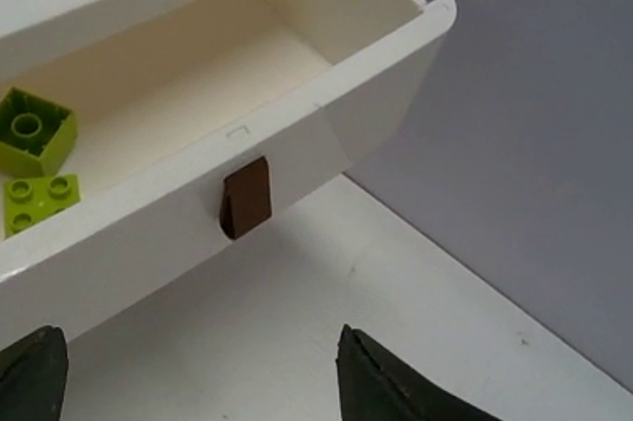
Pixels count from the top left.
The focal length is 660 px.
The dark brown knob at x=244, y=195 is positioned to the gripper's right.
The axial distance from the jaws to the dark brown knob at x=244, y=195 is 4.3 inches.
